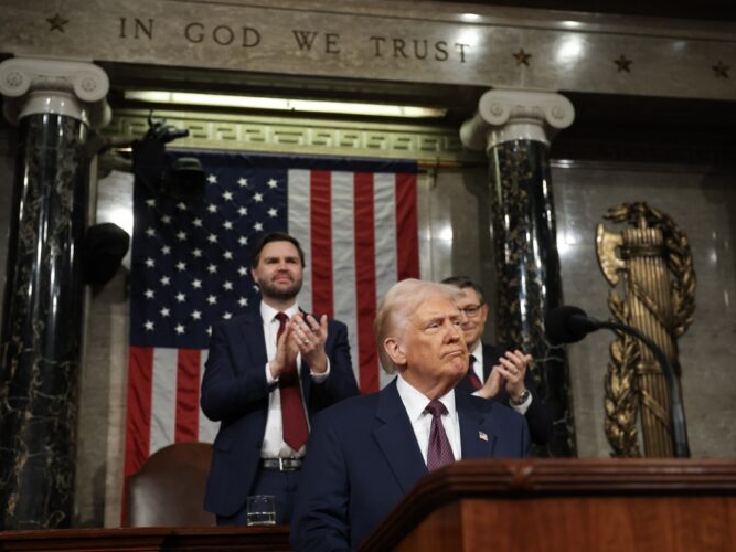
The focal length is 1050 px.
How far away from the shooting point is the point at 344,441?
2882mm

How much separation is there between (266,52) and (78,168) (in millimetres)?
1636

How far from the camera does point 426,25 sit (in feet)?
26.4

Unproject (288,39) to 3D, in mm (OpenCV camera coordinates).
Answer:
(-592, -1763, 7804)

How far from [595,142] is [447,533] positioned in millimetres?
7613

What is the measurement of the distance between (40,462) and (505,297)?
3.37 meters

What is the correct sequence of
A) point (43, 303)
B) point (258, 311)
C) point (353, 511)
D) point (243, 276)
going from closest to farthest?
1. point (353, 511)
2. point (258, 311)
3. point (43, 303)
4. point (243, 276)

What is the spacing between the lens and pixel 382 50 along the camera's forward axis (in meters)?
7.94

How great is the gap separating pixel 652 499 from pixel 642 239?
7140 mm

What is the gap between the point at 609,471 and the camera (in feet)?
6.01

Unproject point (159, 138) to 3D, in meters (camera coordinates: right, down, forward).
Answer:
(-1.56, -1.02, 7.81)

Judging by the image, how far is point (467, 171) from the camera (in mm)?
8835

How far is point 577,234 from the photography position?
8.80m

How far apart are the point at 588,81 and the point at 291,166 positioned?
7.95 ft

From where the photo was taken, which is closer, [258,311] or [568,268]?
[258,311]

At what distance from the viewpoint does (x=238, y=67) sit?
766cm

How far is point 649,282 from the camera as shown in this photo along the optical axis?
865 cm

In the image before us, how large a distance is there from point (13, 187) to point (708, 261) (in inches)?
222

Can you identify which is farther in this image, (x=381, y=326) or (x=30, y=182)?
(x=30, y=182)

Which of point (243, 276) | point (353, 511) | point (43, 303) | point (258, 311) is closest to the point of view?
point (353, 511)

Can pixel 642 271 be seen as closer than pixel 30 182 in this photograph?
No

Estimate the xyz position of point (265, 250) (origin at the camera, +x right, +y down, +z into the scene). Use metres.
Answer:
(-0.47, -0.12, 4.79)

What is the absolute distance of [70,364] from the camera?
6.77m
